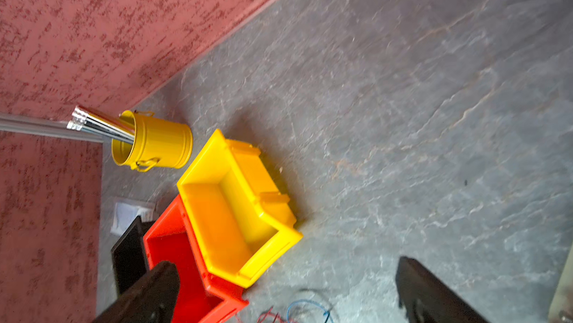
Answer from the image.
How far is the yellow bin at (x=242, y=219) from where the fingertips are?
12.5 inches

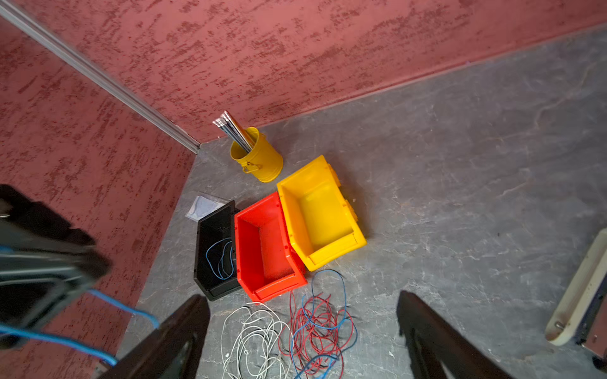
How far is the rigid red bin at (x=270, y=269) from where the fingertips are?
16.0 inches

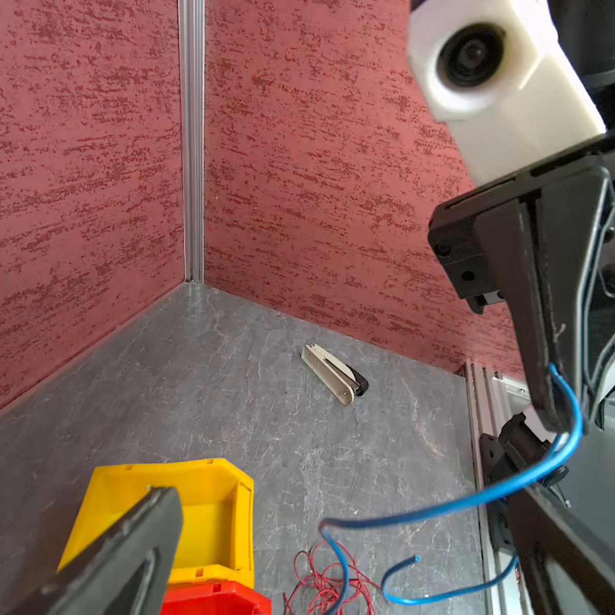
How far is the yellow plastic bin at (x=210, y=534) from where the fingertips are?
17.1 inches

